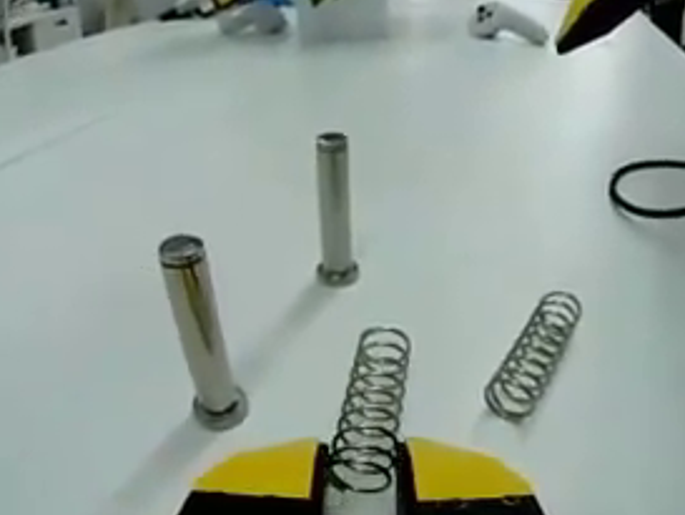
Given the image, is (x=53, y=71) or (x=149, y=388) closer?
(x=149, y=388)

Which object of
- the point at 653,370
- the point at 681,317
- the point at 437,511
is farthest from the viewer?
the point at 681,317

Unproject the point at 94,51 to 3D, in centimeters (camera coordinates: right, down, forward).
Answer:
(-45.2, -35.5, 82.4)

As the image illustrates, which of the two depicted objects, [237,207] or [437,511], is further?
[237,207]

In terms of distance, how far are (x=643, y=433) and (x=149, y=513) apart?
140 millimetres

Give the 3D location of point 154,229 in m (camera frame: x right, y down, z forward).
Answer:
(-0.094, -0.012, 0.253)

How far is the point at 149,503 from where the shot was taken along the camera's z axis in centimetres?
12.5

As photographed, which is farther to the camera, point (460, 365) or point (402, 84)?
point (402, 84)

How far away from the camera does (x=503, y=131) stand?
0.36 m

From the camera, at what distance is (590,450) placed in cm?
13.2

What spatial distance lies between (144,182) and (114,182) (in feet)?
0.08

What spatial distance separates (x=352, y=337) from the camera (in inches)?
7.20

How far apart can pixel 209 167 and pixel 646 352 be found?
0.26 metres

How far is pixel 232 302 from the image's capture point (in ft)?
0.66

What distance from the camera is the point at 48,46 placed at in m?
2.61

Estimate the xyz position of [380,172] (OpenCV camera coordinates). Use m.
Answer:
(0.022, -0.049, 0.304)

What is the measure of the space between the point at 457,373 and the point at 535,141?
0.749 feet

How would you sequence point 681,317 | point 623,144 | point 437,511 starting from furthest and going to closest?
1. point 623,144
2. point 681,317
3. point 437,511

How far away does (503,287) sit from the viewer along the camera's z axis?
202mm

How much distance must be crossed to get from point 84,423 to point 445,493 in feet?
0.38

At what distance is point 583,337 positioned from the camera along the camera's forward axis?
173 millimetres

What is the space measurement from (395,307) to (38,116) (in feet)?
1.47

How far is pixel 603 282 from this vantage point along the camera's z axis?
0.20 m
